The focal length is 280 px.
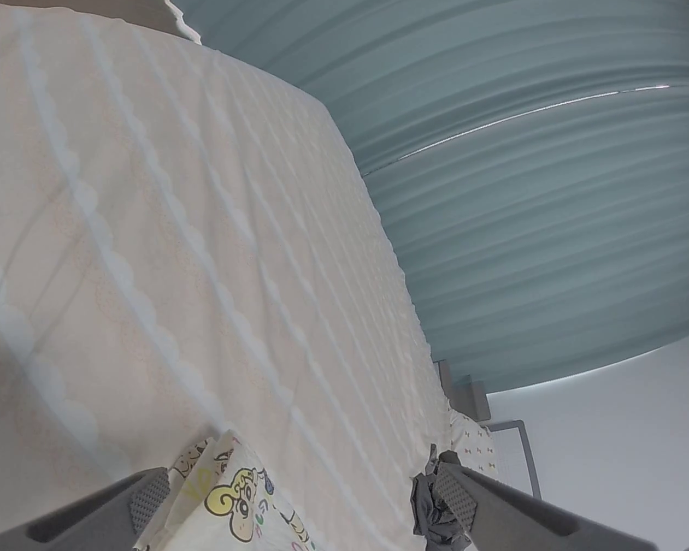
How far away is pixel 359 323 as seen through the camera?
535mm

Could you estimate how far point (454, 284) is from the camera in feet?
5.086

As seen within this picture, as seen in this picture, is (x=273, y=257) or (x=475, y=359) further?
(x=475, y=359)

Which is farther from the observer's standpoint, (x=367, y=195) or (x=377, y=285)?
(x=367, y=195)

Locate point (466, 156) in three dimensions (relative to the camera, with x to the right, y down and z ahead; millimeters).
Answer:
(569, -563, 1276)

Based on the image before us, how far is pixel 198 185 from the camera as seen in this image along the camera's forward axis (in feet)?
0.821

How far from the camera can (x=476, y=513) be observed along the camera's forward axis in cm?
6.2

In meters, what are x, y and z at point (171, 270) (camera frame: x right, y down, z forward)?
(-0.128, -0.008, 0.189)

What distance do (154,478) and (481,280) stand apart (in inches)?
65.63

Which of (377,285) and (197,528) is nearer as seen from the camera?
(197,528)

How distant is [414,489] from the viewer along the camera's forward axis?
0.519m

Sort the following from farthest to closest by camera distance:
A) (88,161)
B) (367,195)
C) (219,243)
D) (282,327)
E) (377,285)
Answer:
1. (367,195)
2. (377,285)
3. (282,327)
4. (219,243)
5. (88,161)

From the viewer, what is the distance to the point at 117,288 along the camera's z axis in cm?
14.3

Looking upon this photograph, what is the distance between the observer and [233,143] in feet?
1.116

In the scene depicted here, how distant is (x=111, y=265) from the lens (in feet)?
0.472

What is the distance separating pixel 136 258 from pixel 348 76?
1.400 m

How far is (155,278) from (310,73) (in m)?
1.427

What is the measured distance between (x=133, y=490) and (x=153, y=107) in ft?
1.040

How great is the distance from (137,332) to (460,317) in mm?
1712

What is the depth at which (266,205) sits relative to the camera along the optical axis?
36.3cm

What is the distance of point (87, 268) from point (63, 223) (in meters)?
0.033

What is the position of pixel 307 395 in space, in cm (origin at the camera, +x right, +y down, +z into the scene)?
(-3.8, 13.0, 28.7)

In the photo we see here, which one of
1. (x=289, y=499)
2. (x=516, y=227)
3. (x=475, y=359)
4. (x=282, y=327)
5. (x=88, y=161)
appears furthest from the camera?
(x=475, y=359)
